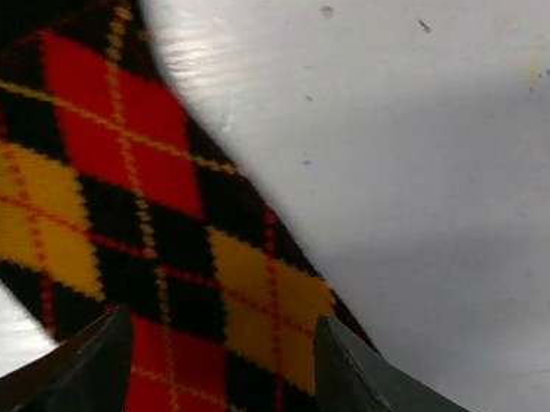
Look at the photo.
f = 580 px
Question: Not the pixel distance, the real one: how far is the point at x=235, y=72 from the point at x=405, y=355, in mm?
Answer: 98 millimetres

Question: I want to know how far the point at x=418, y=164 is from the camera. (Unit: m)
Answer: 0.167 metres

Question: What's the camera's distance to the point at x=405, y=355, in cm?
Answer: 17.5 centimetres

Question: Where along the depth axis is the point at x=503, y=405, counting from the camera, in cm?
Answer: 17.7 centimetres

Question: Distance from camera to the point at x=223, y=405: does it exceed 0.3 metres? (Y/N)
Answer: N

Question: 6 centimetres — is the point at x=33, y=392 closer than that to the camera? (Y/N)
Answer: N

